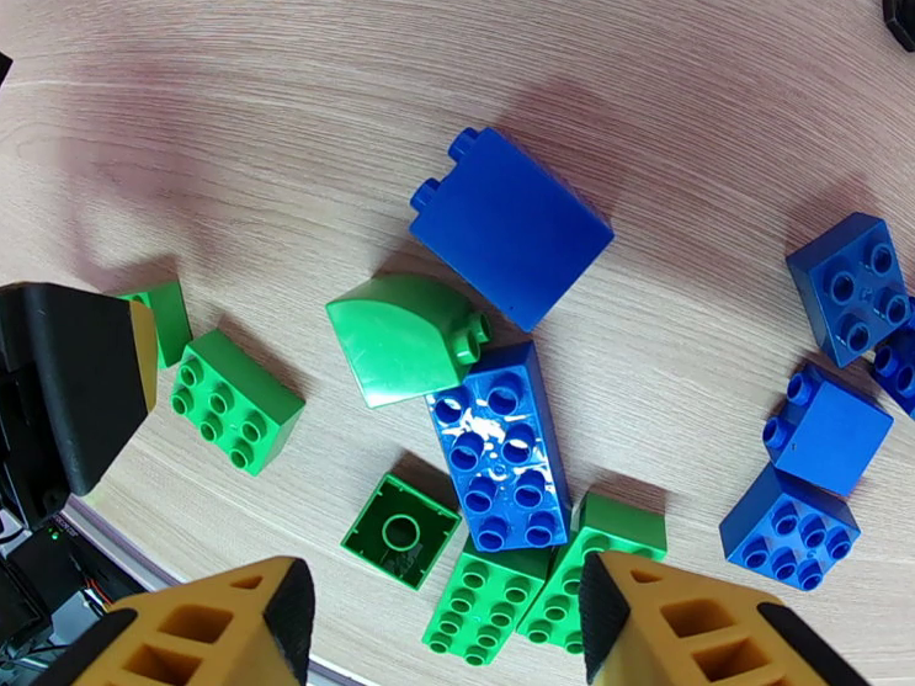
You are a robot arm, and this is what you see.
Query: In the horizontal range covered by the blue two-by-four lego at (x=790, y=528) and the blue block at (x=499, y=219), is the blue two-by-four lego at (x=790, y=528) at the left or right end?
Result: right
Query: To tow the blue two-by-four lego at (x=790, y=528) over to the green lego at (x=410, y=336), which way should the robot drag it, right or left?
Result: left
